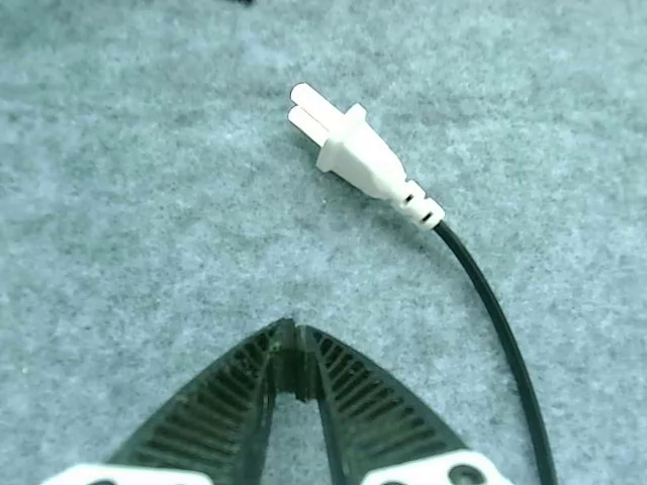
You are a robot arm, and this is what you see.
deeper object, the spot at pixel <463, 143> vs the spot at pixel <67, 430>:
spot at pixel <463, 143>
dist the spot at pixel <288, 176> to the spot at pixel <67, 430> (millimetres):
92
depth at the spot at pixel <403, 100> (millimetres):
145
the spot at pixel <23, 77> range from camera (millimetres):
136
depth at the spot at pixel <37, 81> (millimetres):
136
